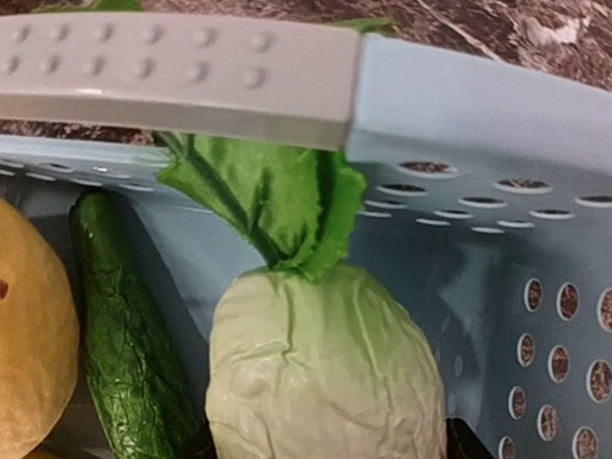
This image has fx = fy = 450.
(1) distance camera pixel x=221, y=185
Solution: The distance between the camera and pixel x=221, y=185 comes out to 73 millimetres.
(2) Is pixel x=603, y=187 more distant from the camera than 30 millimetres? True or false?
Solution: true
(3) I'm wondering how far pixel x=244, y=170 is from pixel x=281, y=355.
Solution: Straight-line distance, pixel x=281, y=355 to pixel x=244, y=170: 29 millimetres.
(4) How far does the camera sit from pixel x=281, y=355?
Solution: The distance from the camera to pixel x=281, y=355 is 65 millimetres.
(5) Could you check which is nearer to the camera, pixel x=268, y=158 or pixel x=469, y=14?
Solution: Out of pixel x=268, y=158 and pixel x=469, y=14, closest to the camera is pixel x=268, y=158.
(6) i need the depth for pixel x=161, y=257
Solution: Pixel x=161, y=257 appears at a camera distance of 125 millimetres.
